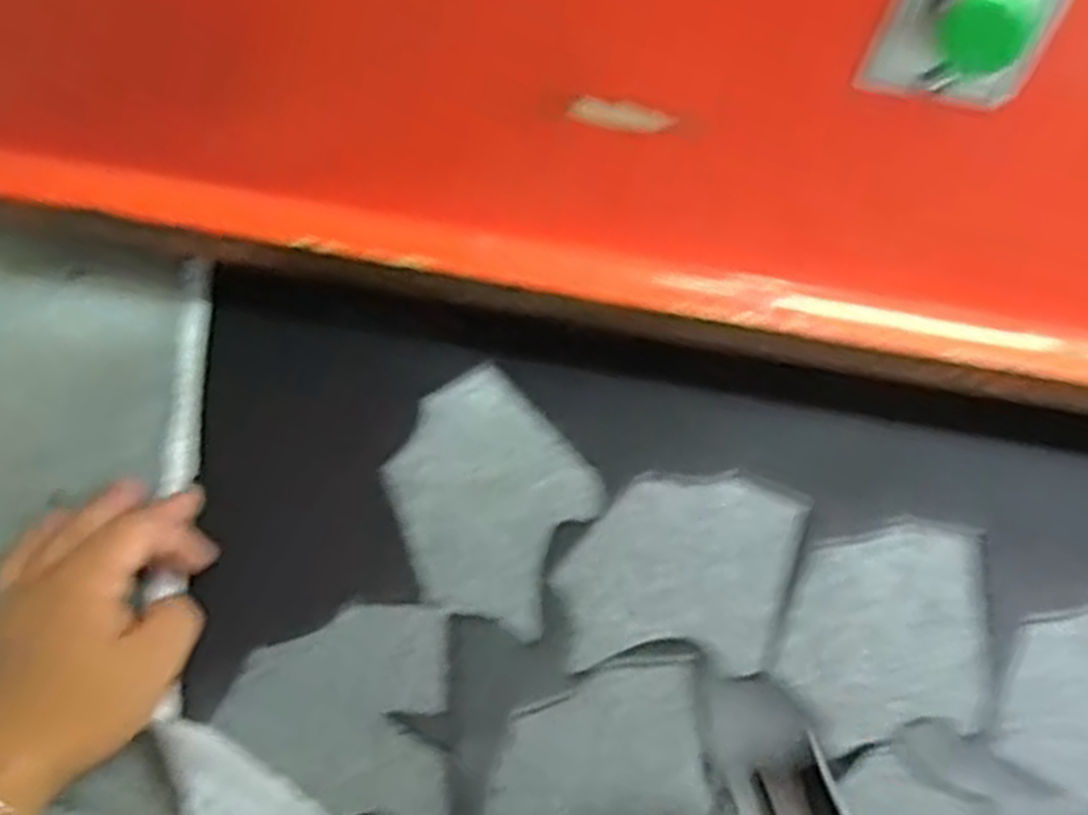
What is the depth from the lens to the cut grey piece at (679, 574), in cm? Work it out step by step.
Edge pixels: (554, 573), (792, 573)
Real size across the view ≈ 12.1 cm
Size in the image = 792 - 554 = 238 px
Focal length ≈ 1010 px
Depth = focal length * real size / size in the image = 1010 * 12.1 / 238 = 51.3 cm
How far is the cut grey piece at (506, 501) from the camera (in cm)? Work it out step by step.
Edge pixels: (531, 402), (425, 602)
Real size across the view ≈ 11.8 cm
Size in the image = sqrt((531 - 425)^2 + (602 - 402)^2) = 226 px
Depth = focal length * real size / size in the image = 1010 * 11.8 / 226 = 52.7 cm
